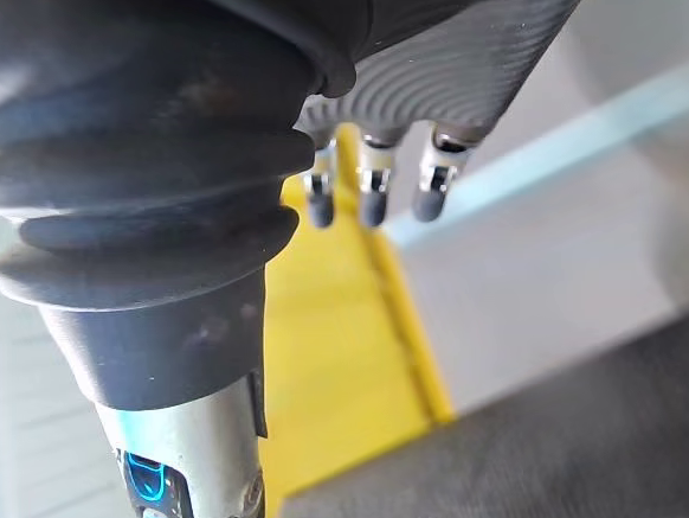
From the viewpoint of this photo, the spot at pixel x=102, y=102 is 43 mm away.
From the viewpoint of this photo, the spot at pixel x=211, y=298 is 68 mm away.
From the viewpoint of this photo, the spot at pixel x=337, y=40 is 64 mm away.
